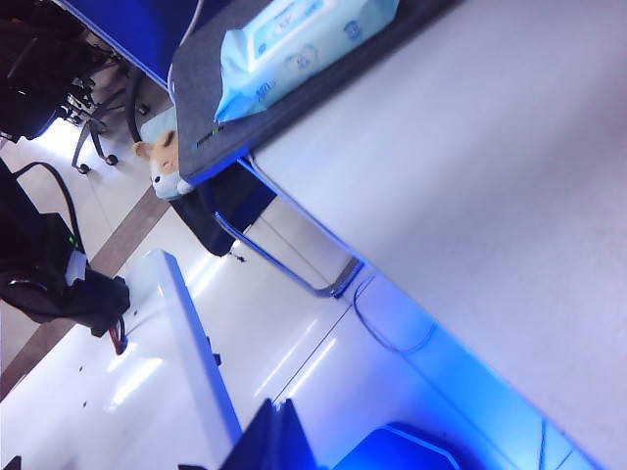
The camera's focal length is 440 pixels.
the spot at pixel [556, 453] camera range: 0.854 m
camera range to the spot at pixel [121, 149]: 2.823 m
proximity winner the spot at pixel [596, 338] vs the spot at pixel [99, 321]: the spot at pixel [596, 338]
distance from camera to the spot at pixel [415, 383]: 1.083 m
